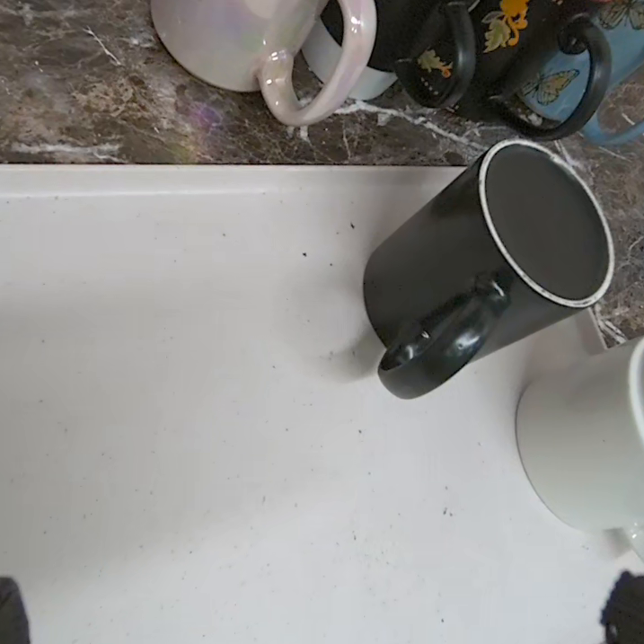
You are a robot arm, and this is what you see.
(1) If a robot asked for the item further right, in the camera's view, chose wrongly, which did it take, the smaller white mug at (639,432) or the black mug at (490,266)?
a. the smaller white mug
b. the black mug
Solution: b
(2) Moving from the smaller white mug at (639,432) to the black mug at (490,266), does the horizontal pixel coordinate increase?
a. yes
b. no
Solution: b
